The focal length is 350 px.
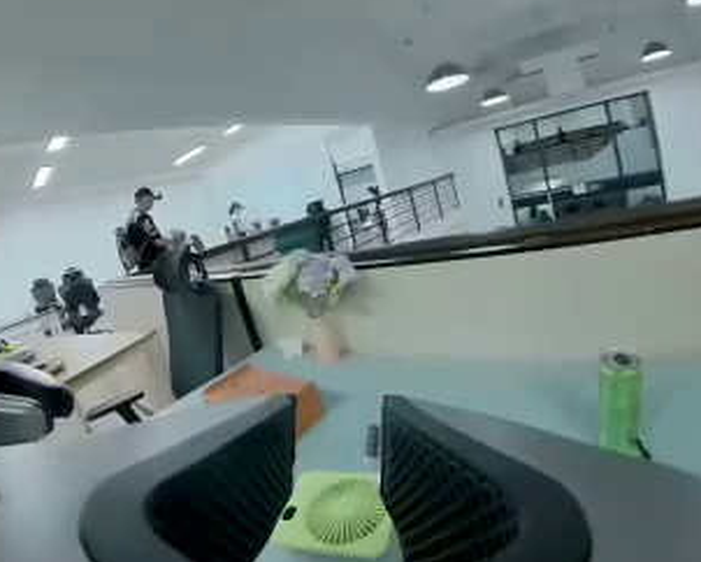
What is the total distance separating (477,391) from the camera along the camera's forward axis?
662mm

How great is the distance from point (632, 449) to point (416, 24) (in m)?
4.944

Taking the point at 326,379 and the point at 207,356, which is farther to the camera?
the point at 207,356

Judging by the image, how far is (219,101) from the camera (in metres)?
2.809

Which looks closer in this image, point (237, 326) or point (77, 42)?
point (237, 326)

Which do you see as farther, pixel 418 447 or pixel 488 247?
pixel 488 247

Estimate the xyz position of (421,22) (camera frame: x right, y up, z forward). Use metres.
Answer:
(0.949, 3.313, 3.741)

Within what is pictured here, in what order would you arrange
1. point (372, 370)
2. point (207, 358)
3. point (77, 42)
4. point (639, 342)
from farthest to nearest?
point (77, 42) → point (207, 358) → point (372, 370) → point (639, 342)

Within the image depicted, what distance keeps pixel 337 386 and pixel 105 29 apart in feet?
9.796

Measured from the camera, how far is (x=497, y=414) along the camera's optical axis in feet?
1.914

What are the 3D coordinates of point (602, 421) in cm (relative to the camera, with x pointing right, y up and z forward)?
(34.7, -20.6, 42.5)

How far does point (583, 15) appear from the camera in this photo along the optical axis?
3819mm

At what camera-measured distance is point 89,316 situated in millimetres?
4300

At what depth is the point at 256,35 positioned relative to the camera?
2.930m

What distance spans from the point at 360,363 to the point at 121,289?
1.669 m

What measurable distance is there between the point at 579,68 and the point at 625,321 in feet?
19.816

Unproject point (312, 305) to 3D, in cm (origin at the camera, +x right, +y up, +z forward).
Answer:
(-9.8, -6.3, 90.2)

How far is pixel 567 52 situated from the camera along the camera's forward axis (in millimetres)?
4368

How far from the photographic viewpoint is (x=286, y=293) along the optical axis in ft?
2.844

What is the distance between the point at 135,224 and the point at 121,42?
160.4 cm

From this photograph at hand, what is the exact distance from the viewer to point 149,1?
207.0 centimetres

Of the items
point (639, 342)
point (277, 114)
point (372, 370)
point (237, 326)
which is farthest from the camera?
point (277, 114)

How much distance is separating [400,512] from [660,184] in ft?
24.313
